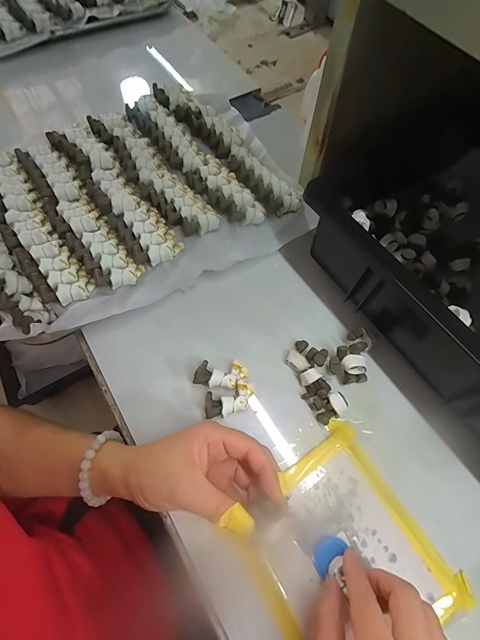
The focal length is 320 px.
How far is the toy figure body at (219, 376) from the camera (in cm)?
30.3
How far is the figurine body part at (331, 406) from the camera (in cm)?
29.9
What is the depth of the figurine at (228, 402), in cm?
29.7
